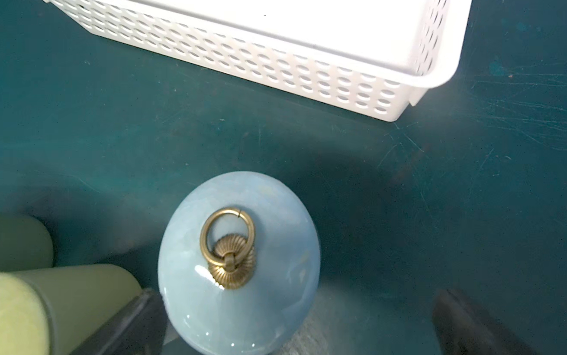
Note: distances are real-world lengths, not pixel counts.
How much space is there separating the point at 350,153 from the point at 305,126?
0.146 ft

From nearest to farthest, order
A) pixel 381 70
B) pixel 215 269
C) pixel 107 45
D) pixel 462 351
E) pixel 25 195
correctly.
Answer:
1. pixel 462 351
2. pixel 215 269
3. pixel 381 70
4. pixel 25 195
5. pixel 107 45

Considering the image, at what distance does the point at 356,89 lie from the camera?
199 millimetres

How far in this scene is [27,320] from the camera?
15.4 centimetres

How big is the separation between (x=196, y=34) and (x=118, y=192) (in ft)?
0.469

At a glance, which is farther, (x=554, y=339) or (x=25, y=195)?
(x=25, y=195)

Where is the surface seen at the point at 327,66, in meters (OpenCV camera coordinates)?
(0.029, -0.068, 0.184)

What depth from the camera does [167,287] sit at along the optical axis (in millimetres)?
148

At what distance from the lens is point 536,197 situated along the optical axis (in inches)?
8.49

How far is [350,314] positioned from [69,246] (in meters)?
0.232

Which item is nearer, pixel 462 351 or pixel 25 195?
pixel 462 351

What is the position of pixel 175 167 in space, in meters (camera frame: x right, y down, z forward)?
(-0.093, -0.010, 0.256)

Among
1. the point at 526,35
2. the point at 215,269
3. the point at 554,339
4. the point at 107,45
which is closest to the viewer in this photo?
the point at 215,269

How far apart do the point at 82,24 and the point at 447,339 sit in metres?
0.356

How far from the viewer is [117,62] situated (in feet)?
0.938

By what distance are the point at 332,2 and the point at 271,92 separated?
0.106m

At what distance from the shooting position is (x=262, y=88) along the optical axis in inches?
10.29

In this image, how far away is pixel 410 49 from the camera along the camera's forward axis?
250mm

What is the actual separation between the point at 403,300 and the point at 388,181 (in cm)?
8.1

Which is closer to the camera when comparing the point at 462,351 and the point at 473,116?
the point at 462,351

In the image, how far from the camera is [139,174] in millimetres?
259

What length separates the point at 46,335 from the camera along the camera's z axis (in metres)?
0.154

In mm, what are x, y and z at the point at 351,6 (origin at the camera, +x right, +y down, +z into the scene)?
(66, -155, 266)
